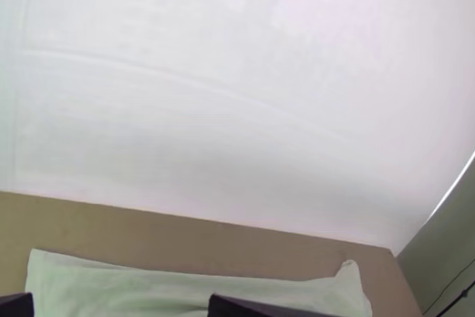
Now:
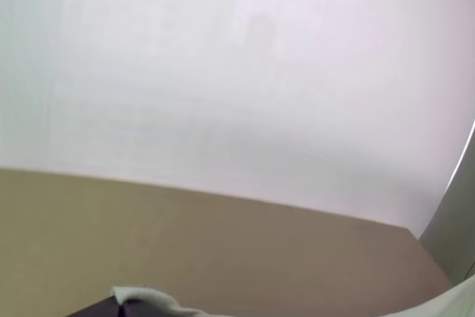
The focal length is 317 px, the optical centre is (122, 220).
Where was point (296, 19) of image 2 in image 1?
[303, 39]
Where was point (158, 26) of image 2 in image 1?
[135, 43]
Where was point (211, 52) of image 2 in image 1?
[195, 74]
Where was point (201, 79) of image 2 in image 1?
[182, 103]
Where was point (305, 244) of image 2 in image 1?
[275, 281]
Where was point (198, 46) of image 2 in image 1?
[181, 66]
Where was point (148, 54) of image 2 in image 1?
[121, 74]
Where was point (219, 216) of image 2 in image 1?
[186, 251]
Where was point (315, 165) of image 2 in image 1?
[300, 191]
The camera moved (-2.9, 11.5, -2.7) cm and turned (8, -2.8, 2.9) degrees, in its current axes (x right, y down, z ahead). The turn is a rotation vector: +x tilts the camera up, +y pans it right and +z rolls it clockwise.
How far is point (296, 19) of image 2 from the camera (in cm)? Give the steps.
Same point in image 1: (303, 39)
Lens distortion: too large to triangulate
Depth by eye ~ 38.7 cm
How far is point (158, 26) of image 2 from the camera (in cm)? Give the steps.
Same point in image 1: (135, 43)
Lens distortion: too large to triangulate
Depth by eye ~ 39.9 cm
